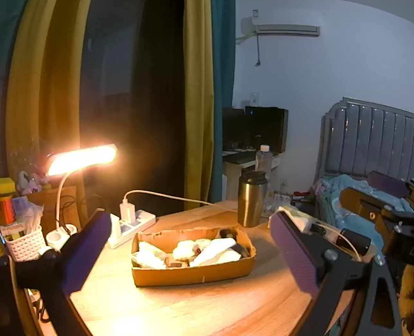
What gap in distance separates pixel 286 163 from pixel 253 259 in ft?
6.418

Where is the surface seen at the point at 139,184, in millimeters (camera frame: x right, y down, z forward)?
(-344, 83, 967)

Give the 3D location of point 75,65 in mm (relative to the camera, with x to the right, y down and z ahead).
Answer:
(-383, -301, 425)

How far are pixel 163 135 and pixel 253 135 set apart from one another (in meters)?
1.143

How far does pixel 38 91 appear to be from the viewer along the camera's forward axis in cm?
36.2

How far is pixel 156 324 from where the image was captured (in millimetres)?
259

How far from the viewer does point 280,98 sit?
2004 mm

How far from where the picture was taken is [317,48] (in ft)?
5.453

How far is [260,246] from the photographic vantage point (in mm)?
501

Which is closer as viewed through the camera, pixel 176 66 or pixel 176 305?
pixel 176 305

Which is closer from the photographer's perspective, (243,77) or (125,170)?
(125,170)

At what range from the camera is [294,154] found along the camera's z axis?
81.73 inches

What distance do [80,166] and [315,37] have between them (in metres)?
2.478

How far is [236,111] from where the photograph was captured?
5.844 ft

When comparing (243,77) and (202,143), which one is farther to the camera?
(243,77)

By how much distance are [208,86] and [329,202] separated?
4.016 ft

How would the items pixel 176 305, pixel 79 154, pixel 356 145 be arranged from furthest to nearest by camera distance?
1. pixel 356 145
2. pixel 176 305
3. pixel 79 154

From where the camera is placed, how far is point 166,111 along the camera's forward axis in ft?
3.555

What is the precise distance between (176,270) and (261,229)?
0.338 m

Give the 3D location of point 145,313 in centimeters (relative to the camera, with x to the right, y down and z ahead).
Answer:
(-10.6, 27.5, 28.0)

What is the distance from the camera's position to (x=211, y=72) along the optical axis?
1.088m

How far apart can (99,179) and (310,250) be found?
2.801 ft

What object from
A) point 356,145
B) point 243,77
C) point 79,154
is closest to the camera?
point 79,154
